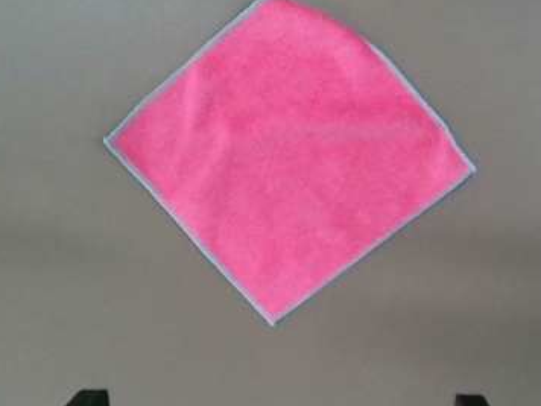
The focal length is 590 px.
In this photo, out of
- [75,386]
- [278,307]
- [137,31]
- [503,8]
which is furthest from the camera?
[75,386]

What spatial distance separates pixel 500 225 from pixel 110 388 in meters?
0.41

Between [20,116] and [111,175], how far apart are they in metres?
0.10

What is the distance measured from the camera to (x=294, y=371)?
568 millimetres

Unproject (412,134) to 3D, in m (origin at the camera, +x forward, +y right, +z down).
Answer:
(0.507, 0.125, -0.060)

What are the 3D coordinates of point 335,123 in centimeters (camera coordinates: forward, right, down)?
(51.4, 5.8, -7.0)

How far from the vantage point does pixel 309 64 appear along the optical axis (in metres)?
0.51

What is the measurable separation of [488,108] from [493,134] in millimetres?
23

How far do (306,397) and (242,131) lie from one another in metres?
0.26

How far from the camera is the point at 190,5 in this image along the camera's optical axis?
510mm

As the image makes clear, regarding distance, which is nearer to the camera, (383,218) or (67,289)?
(383,218)

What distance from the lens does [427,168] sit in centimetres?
51.2

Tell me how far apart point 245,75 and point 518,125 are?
243 mm

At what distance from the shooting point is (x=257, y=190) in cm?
53.6

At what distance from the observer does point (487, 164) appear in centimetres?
50.4

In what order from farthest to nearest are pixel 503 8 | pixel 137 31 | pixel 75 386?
pixel 75 386 → pixel 137 31 → pixel 503 8

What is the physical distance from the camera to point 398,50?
494 millimetres

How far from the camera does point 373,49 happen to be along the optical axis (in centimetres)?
49.6

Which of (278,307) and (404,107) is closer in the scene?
(404,107)

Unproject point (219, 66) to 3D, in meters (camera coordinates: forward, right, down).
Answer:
(0.517, -0.043, -0.119)

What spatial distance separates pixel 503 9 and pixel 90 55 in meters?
0.36

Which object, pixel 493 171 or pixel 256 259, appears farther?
pixel 256 259

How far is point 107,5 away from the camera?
51.9 cm
